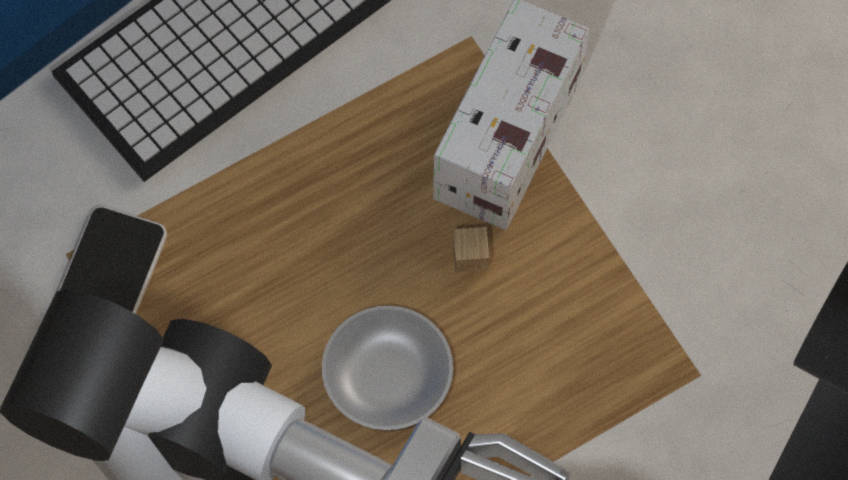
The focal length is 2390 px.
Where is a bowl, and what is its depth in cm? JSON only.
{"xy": [387, 367], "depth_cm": 197.3}
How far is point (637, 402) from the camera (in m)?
1.967
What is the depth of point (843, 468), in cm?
137.2
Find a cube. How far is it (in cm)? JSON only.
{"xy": [470, 249], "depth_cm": 198.7}
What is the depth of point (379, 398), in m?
1.963
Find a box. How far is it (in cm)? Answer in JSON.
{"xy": [510, 113], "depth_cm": 196.1}
